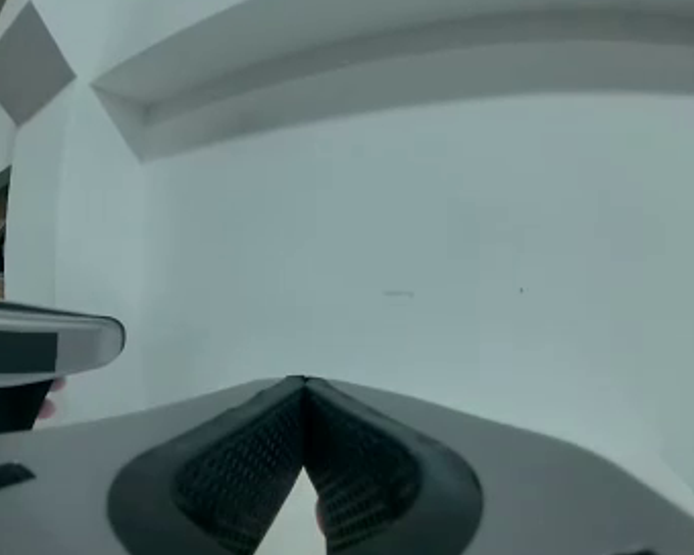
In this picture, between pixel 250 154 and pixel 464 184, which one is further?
pixel 250 154

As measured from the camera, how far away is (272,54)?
1.504ft

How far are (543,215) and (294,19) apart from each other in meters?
0.476

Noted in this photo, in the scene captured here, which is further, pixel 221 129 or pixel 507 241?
pixel 221 129

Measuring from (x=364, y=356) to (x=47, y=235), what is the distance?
2.075 ft

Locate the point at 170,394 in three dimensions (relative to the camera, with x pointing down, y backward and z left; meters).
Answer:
(0.267, -0.601, 0.373)

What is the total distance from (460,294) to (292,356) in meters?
0.280

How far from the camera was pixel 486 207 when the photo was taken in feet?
1.344

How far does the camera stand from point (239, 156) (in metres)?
0.509

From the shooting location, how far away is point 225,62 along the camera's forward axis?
0.461 meters

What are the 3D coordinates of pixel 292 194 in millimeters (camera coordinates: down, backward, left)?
(-135, -487, 89)

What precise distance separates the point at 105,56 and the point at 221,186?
1.287ft

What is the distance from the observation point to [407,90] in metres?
0.421

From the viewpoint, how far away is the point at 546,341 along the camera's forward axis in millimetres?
404

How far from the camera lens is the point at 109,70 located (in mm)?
411

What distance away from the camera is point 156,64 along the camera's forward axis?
428 millimetres

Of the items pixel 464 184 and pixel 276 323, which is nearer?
pixel 464 184

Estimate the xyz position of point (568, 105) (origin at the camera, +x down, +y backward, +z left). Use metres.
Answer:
(-0.236, -0.359, -0.333)

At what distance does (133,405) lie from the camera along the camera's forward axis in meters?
0.595

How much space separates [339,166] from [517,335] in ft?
1.186

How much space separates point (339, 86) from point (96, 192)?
536 millimetres
